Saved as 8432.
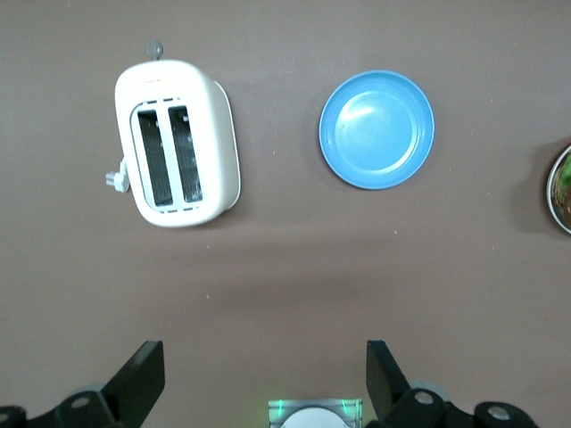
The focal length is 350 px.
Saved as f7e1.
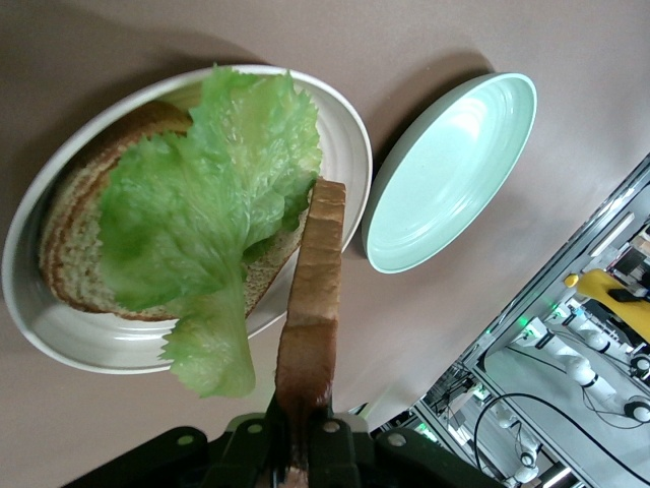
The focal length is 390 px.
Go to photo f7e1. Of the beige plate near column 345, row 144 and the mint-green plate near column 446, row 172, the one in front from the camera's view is the beige plate.
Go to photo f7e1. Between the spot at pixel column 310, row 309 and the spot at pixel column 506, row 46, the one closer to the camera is the spot at pixel column 310, row 309.
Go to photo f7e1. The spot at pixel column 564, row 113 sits 46.5 cm from the camera.
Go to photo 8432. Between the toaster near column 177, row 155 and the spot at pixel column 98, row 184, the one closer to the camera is the toaster near column 177, row 155.
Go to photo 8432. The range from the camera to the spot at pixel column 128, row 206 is 63.9 cm.
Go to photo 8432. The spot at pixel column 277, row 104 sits 60.5 cm from the camera.
